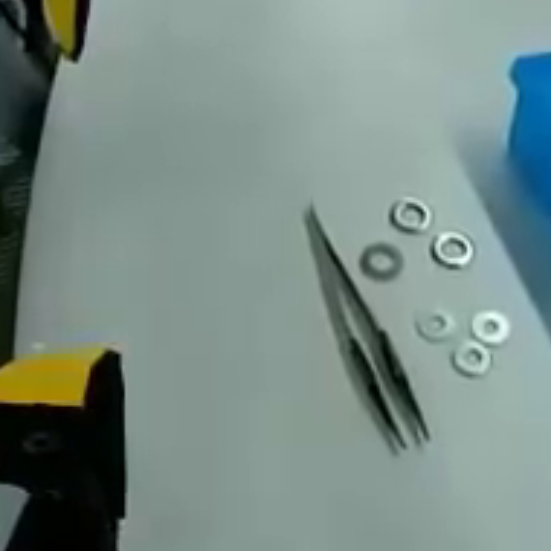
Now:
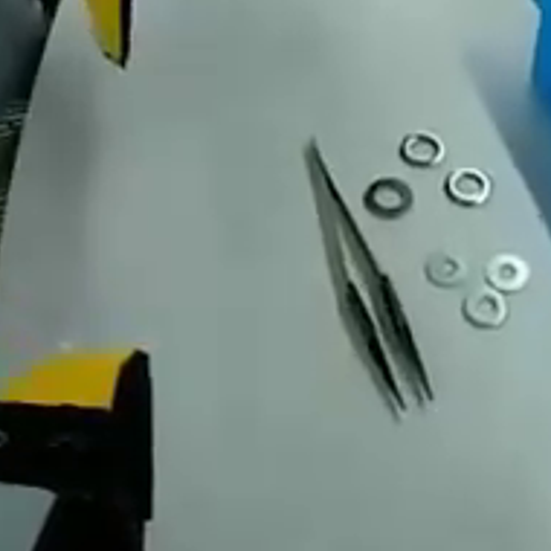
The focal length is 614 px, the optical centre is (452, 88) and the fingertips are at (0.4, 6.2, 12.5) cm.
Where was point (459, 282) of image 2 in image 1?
[447, 337]
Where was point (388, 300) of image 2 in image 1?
[385, 353]
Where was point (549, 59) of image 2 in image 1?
[525, 132]
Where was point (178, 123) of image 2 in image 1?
[176, 184]
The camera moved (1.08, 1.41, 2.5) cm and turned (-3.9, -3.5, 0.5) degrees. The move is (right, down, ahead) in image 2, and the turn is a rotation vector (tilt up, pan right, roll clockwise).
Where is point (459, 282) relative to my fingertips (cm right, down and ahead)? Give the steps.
Match in image 1: (447, 337)
Lens distortion: noticeable, but triangulation still works here
With the camera's turn undone = (447, 337) rotated by (3.9, 3.5, -0.5) degrees = (486, 290)
Disparity in x = 486 − 459 = 27 px
Pixels from centre = 486 − 452 = 34 px
Depth = (focal length × move right − pixels from centre × move ahead) ÷ disparity = (614 × 1.08 − 34 × 2.5) ÷ 27 = (663.12 − 85) ÷ 27 = 578.12 ÷ 27 = 21.4 cm
Right of the camera ≈ 0.3 cm
Down from the camera ≈ 7.0 cm
From the fingertips = (right, down, depth) − fingertips = (0.3, 7.0, 21.4) − (0.4, 6.2, 12.5) = (-0.1, 0.8, 8.9) cm
Between the fingers? no
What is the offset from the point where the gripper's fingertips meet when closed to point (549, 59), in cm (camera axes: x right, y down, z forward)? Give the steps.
Match in image 1: (525, 132)
Lens distortion: small
With the camera's turn undone = (525, 132) rotated by (3.9, 3.5, -0.5) degrees = (563, 90)
Disparity in y = 90 − 59 = 31 px
Pixels from centre = 90 − 88 = 2 px
Depth = (focal length × move down − pixels from centre × move ahead) ÷ disparity = (614 × 1.41 − 2 × 2.5) ÷ 31 = (865.74 − 5) ÷ 31 = 860.74 ÷ 31 = 27.8 cm
Right of the camera = (x − centre x) × depth ÷ focal length = (549 − 452) × 27.8 ÷ 614 = 4.4 cm
Down from the camera = (y − centre y) × depth ÷ focal length = (59 − 88) × 27.8 ÷ 614 = -1.3 cm
From the fingertips = (right, down, depth) − fingertips = (4.4, -1.3, 27.8) − (0.4, 6.2, 12.5) = (4.0, -7.5, 15.3) cm
Between the fingers? no
